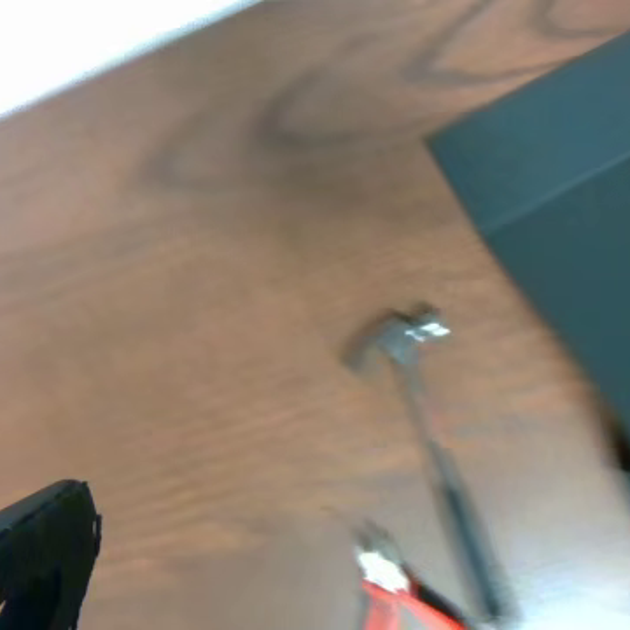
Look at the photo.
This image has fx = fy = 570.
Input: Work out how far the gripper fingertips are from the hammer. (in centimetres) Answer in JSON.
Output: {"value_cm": 26.9}
